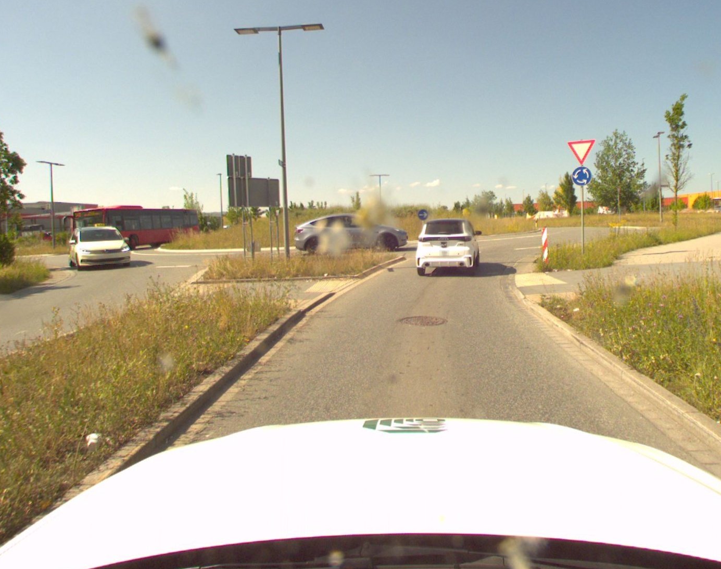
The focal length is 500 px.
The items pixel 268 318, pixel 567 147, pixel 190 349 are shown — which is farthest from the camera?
pixel 567 147

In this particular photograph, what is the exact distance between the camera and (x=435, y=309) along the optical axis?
8.52 metres

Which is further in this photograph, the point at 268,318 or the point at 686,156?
the point at 686,156

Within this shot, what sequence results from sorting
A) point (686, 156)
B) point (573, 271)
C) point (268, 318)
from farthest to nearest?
point (686, 156) → point (573, 271) → point (268, 318)

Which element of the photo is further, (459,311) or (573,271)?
(573,271)

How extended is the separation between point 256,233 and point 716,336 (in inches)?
1111

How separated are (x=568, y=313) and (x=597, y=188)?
57.7 m

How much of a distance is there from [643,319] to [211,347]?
444 cm

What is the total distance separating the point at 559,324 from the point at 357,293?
4939 mm

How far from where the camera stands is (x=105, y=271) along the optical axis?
19.4m

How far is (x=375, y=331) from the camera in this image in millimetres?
7046

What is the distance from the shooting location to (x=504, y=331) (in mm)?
6852

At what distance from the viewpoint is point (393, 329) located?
23.3 ft

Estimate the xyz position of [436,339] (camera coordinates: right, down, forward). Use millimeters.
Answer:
(979, 672, 6454)

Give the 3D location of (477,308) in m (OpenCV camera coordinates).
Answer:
(2.01, 0.39, 8.59)

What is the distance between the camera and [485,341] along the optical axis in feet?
20.9

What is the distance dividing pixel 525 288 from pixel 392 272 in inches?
178

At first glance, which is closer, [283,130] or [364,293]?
[364,293]

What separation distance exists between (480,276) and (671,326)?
25.3ft

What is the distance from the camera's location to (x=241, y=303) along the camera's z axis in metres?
6.54

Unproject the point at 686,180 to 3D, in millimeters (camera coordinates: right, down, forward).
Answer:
(15030, -4660, 21773)

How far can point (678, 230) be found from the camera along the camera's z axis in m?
19.5

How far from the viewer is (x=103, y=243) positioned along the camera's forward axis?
67.0 feet
